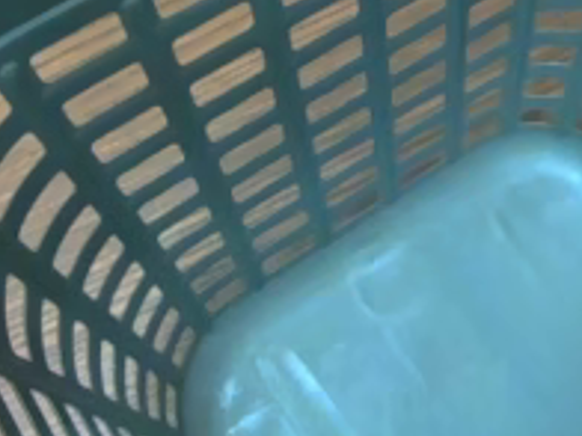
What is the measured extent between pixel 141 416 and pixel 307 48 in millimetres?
156

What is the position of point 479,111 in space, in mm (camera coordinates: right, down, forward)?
(83, -47, 417)

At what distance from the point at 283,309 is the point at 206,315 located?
0.040 metres

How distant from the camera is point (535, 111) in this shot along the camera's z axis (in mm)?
441

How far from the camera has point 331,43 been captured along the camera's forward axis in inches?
11.84

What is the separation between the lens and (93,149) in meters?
0.294

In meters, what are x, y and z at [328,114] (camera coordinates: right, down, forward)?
(0.014, -0.038, 0.345)

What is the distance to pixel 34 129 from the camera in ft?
0.831

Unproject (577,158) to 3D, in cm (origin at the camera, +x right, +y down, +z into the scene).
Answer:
(13.7, -2.8, 44.9)

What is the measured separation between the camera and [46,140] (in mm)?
260

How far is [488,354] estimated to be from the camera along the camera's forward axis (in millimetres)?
431

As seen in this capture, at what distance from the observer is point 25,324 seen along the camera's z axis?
28.1 cm

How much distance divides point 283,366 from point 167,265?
9.9cm

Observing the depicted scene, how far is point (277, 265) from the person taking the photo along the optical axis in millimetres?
428

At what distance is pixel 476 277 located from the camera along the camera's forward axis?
1.454 ft
